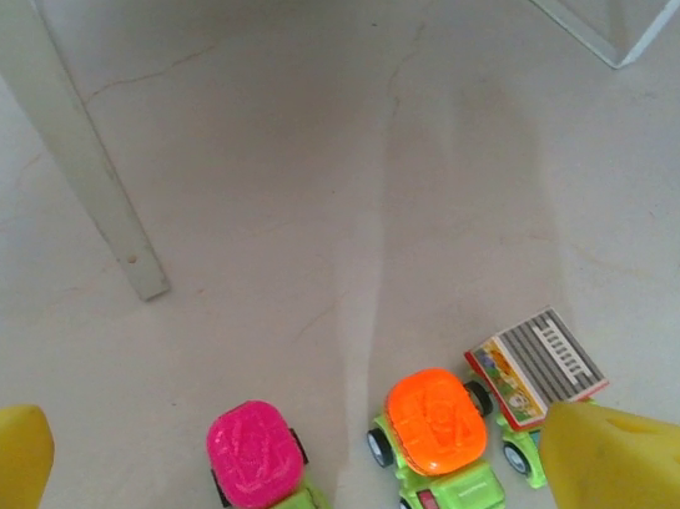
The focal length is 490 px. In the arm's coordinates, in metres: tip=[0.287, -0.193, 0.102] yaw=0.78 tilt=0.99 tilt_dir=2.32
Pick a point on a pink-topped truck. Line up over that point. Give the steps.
Pink-topped truck: at (255, 459)
Spot straight below the gripper: (285, 467)
Offset right in the image: about -0.009 m
Offset up in the image: about 0.003 m
Image right, in the arm's axes = (cos(yaw), sin(yaw)) = (cos(0.78), sin(0.78)) = (0.711, 0.703)
Image up, in the arm's axes = (-sin(yaw), cos(yaw)) = (-0.703, 0.711)
Move = offset right * image right + offset up * image up = -0.009 * (0.711, 0.703) + 0.003 * (-0.703, 0.711) = (-0.009, -0.004) m
New position = tip + move = (0.287, -0.193) + (-0.009, -0.004) = (0.278, -0.197) m
Distance to move = sqrt((-0.009)^2 + (-0.004)^2) = 0.010 m
Already lined up (within 0.02 m)? 0.010 < 0.02, so yes
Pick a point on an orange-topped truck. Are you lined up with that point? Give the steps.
Orange-topped truck: at (436, 428)
Spot straight below the gripper: (285, 467)
Offset right in the image: about 0.044 m
Offset up in the image: about 0.011 m
Image right, in the arm's axes = (cos(yaw), sin(yaw)) = (cos(0.78), sin(0.78)) = (0.711, 0.703)
Image up, in the arm's axes = (-sin(yaw), cos(yaw)) = (-0.703, 0.711)
Move = offset right * image right + offset up * image up = 0.044 * (0.711, 0.703) + 0.011 * (-0.703, 0.711) = (0.024, 0.039) m
New position = tip + move = (0.287, -0.193) + (0.024, 0.039) = (0.311, -0.154) m
Distance to move = sqrt(0.024^2 + 0.039^2) = 0.046 m
Lined up (within 0.02 m)? 0.046 >= 0.02, so no
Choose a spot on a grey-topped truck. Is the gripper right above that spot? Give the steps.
Grey-topped truck: at (535, 372)
Spot straight below the gripper: (285, 467)
Offset right in the image: about 0.078 m
Offset up in the image: about 0.027 m
Image right, in the arm's axes = (cos(yaw), sin(yaw)) = (cos(0.78), sin(0.78)) = (0.711, 0.703)
Image up, in the arm's axes = (-sin(yaw), cos(yaw)) = (-0.703, 0.711)
Move = offset right * image right + offset up * image up = 0.078 * (0.711, 0.703) + 0.027 * (-0.703, 0.711) = (0.036, 0.074) m
New position = tip + move = (0.287, -0.193) + (0.036, 0.074) = (0.323, -0.119) m
Distance to move = sqrt(0.036^2 + 0.074^2) = 0.082 m
Lined up (within 0.02 m)? 0.082 >= 0.02, so no
